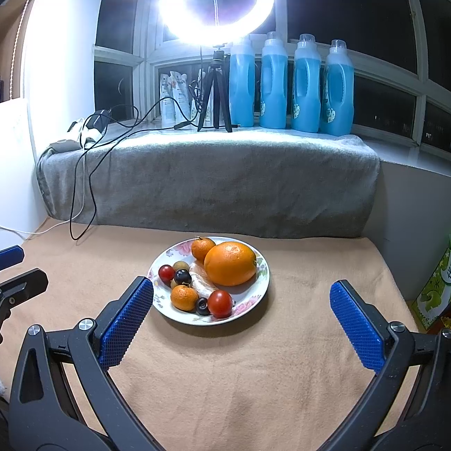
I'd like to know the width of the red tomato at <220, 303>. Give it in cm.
2.9 centimetres.

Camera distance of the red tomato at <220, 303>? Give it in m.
0.235 metres.

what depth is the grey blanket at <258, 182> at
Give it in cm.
36.7 centimetres.

